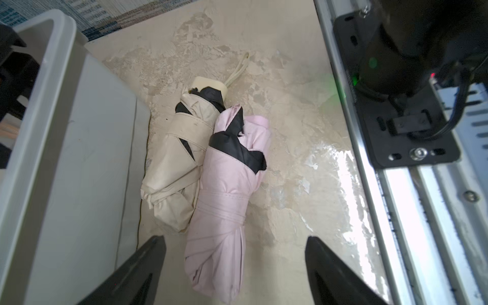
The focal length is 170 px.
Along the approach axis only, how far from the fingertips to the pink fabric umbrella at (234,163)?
Around 80 mm
